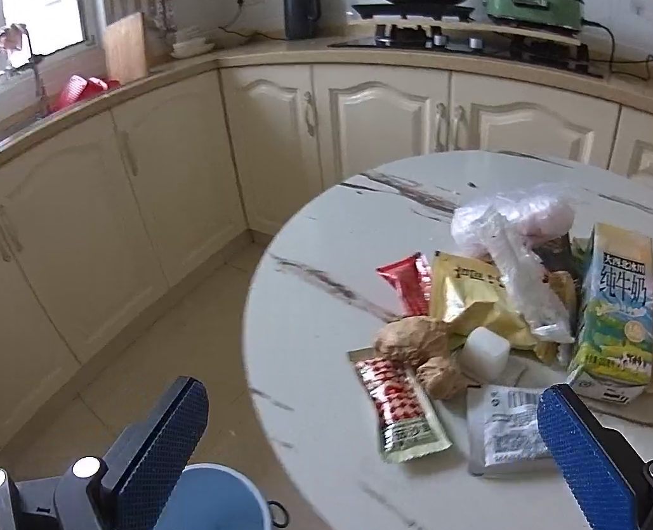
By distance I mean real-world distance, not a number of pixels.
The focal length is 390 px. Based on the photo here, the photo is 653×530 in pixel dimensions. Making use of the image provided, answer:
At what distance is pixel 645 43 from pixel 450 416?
4.421 ft

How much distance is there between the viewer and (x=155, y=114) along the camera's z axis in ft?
3.618

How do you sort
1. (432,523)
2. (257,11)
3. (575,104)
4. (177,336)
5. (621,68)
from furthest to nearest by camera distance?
(257,11)
(177,336)
(621,68)
(575,104)
(432,523)

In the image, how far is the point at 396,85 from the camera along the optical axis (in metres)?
0.892

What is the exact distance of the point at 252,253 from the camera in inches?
62.63

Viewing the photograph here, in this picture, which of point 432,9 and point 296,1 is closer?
point 432,9

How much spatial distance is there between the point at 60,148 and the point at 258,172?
66.4cm

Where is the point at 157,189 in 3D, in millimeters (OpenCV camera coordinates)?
(-538, -236, 1206)

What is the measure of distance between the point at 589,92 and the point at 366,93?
20.89 inches

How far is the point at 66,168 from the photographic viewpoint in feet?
3.009

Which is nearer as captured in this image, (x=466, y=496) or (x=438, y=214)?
(x=466, y=496)

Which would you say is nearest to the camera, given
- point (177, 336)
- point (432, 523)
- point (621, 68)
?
point (432, 523)

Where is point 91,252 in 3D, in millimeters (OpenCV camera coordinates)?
(-694, -41, 1062)

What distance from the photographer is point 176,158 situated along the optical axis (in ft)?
4.032

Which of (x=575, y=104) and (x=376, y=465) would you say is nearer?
(x=376, y=465)

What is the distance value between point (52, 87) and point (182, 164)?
1.969ft

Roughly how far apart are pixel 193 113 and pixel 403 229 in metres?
1.126

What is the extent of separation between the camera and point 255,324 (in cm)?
25.6

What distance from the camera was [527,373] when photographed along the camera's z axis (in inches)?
7.79

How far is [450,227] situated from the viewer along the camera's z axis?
320mm

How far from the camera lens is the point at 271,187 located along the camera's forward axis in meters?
1.339

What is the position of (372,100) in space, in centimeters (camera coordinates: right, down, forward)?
(10.6, -40.8, 95.3)

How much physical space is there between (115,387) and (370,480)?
3.924ft
